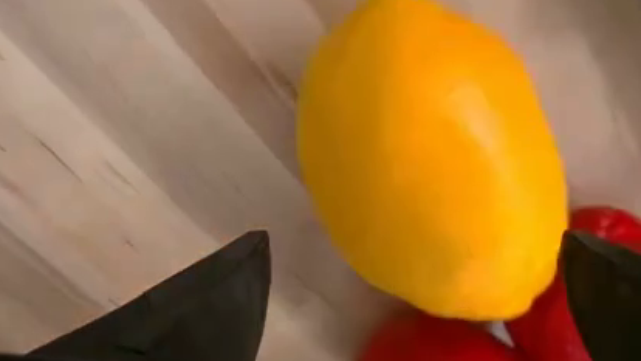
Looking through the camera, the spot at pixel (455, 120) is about 12 cm away.
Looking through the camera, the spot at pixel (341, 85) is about 13 cm away.
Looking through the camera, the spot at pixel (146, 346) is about 6 cm away.
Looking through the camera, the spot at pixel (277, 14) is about 17 cm away.
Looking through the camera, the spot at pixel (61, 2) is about 17 cm away.
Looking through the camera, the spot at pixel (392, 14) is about 12 cm away.
